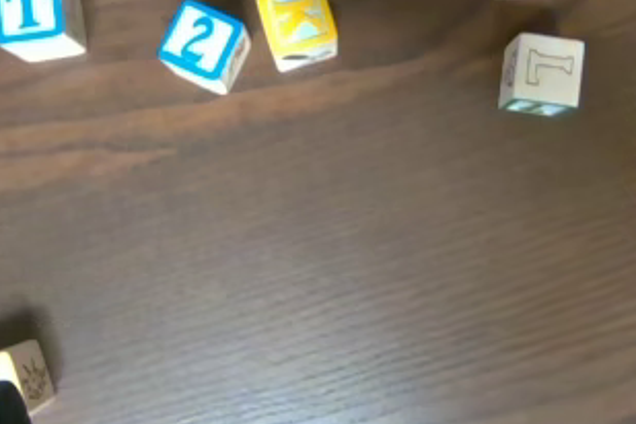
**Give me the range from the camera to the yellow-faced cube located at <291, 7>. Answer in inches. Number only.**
11.7

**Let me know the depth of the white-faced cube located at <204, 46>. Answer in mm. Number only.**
294

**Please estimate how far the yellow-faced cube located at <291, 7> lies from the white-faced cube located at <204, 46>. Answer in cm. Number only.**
4.2

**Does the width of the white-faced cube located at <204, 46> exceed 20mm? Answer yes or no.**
yes

